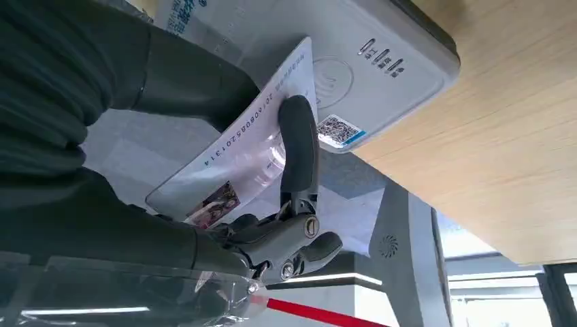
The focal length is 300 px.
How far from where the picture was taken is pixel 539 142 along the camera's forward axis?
0.196 meters

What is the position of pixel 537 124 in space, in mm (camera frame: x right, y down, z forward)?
(155, -26, 181)

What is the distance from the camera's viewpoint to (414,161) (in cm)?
22.5

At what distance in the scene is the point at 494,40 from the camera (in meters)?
0.137

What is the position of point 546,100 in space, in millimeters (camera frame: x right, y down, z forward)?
(146, -37, 165)

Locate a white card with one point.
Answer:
(238, 156)

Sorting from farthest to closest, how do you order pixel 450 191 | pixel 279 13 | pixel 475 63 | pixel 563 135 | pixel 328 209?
pixel 328 209, pixel 450 191, pixel 563 135, pixel 475 63, pixel 279 13

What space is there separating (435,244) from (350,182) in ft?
2.092

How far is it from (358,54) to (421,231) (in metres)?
1.273

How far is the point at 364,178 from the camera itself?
1743mm

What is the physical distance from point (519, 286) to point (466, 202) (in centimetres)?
369.7

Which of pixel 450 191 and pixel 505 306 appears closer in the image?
pixel 450 191

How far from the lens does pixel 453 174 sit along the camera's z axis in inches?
9.31

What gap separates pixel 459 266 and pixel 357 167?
93.14 inches

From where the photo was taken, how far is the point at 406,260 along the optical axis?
112.4cm

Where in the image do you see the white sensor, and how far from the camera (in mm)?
(367, 60), 117 mm

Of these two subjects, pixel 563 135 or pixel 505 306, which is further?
pixel 505 306

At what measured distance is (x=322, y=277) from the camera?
3.518m

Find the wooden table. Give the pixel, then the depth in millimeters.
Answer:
[503, 136], 194 millimeters

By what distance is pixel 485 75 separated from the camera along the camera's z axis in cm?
15.4
